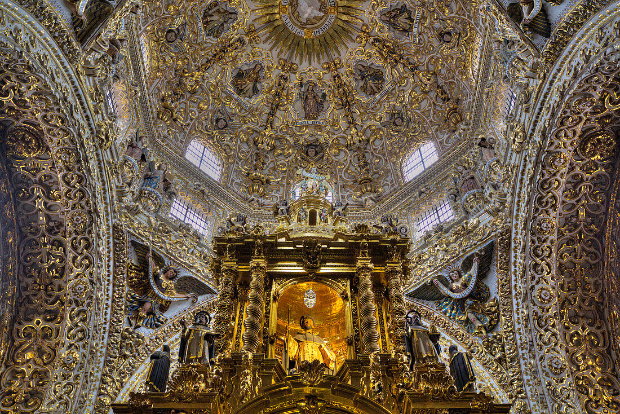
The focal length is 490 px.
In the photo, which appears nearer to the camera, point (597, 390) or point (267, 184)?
point (597, 390)

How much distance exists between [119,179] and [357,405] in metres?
10.8

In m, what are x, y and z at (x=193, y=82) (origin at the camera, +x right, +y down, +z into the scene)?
(-5.49, -5.86, 22.94)

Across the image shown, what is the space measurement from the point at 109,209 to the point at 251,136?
1066 centimetres

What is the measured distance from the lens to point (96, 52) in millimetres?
14492

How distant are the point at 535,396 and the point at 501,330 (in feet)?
7.25

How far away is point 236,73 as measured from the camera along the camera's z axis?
24.5 metres

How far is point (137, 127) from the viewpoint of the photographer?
19.0 metres

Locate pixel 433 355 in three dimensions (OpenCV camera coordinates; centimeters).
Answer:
(262, 313, 1029)

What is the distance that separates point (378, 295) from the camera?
1235cm

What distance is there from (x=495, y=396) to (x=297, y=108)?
56.3ft

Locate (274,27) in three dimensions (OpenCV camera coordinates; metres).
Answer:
(-1.83, -9.19, 24.89)

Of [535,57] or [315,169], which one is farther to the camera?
[315,169]

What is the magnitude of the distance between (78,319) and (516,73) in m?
15.1

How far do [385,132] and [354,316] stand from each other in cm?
1454

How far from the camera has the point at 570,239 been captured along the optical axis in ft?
47.0

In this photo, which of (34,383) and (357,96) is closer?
(34,383)

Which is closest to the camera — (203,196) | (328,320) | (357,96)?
(328,320)

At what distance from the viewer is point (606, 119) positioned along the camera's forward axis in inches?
523

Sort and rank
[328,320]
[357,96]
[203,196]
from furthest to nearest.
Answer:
[357,96] → [203,196] → [328,320]

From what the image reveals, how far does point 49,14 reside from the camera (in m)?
12.9

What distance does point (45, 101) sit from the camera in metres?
13.3

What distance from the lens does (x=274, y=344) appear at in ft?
36.6
